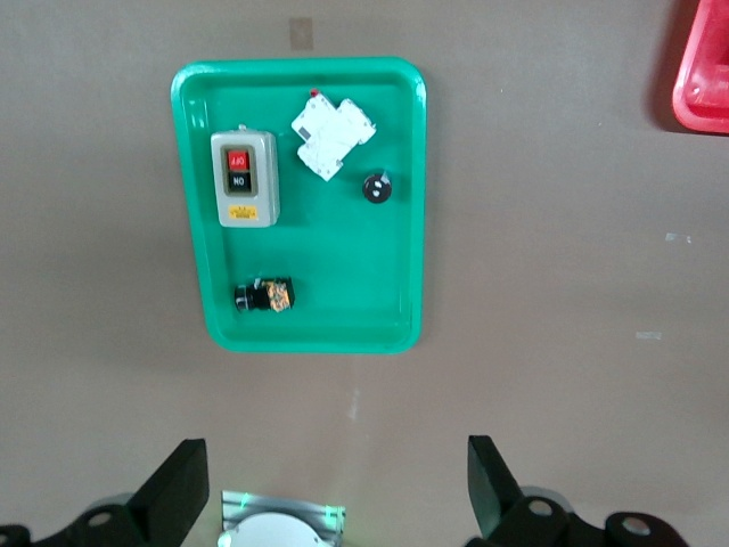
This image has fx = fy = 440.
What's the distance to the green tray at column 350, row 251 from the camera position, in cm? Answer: 52.5 cm
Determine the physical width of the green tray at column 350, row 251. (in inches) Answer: 10.1 in
